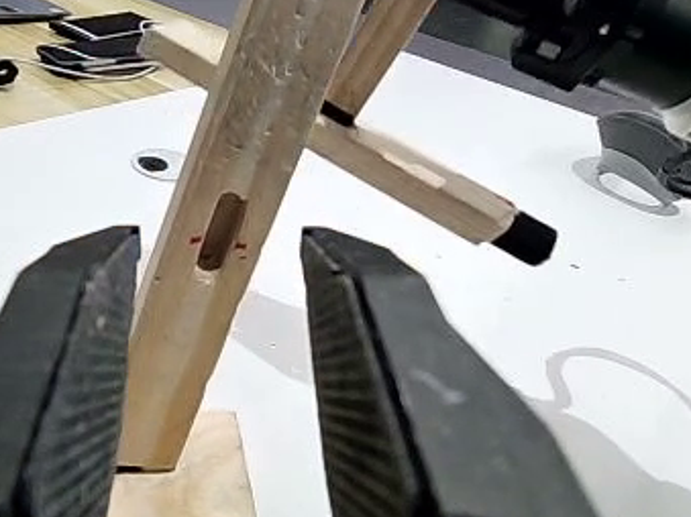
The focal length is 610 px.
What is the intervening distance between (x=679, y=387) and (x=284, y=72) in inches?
14.74

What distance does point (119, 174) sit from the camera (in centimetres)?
49.2

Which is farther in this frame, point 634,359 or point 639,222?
point 639,222

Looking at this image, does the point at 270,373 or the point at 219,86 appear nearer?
the point at 219,86

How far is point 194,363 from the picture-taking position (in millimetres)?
233

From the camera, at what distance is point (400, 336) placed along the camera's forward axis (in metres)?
0.07

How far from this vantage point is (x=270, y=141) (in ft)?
0.69

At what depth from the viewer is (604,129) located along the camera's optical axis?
68.3 centimetres

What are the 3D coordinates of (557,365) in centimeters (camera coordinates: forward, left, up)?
(44.0, -13.3, -6.8)

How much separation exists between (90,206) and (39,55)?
34.9 cm

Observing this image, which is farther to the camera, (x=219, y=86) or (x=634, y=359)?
(x=634, y=359)

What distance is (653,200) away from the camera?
0.74 meters

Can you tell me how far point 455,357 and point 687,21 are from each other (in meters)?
0.25

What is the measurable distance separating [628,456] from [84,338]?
38.2cm

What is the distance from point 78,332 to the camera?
0.07m

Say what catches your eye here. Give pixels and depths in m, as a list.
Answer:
- leaning leg [245,169]: 0.212 m

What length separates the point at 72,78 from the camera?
657mm

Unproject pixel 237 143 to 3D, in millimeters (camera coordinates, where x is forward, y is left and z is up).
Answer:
(207, 37, 40)
